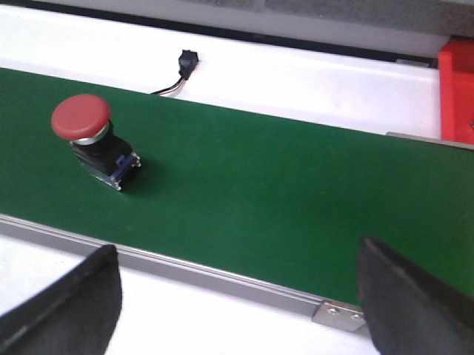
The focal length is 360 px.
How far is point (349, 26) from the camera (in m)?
0.439
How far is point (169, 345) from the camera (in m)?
0.299
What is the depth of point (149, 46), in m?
0.494
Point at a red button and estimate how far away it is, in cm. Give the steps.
Pixel: (79, 117)
Endpoints: (51, 121), (109, 111)
Apparent size = √((109 - 51)² + (121 - 111)²) = 59 px
Real size ≈ 3.6 cm
Distance from the camera = focal length × real size / apparent size = 360 × 3.6 / 59 = 22.0 cm
